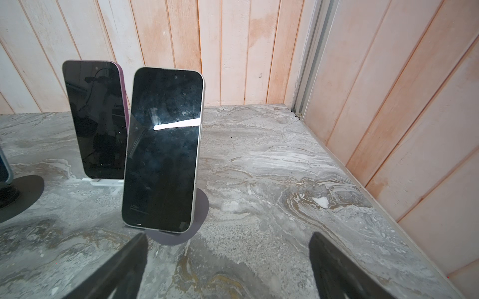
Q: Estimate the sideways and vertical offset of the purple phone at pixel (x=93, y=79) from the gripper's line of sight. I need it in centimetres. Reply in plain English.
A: About 16.2 cm left and 6.5 cm up.
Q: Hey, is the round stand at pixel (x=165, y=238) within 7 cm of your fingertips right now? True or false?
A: false
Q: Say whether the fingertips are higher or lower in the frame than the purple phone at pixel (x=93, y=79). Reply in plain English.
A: In the frame, the fingertips appear lower than the purple phone at pixel (x=93, y=79).
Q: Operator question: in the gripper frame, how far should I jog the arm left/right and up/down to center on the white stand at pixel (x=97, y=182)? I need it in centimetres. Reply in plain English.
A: To line the gripper up with the white stand at pixel (x=97, y=182) in its own frame, it should move 19.2 cm left and 7.0 cm down.
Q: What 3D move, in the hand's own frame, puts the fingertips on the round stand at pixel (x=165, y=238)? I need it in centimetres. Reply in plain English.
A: It's 7.1 cm left, 9.1 cm down and 7.0 cm forward in the gripper's frame.
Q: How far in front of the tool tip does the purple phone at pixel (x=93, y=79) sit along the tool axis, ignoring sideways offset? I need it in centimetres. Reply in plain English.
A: That'd be 16.0 cm.
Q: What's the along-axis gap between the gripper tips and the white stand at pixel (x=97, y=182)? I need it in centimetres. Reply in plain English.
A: Still 14.2 cm.
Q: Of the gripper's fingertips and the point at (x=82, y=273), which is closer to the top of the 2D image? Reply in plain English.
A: The gripper's fingertips are closer to the top edge than the point at (x=82, y=273).
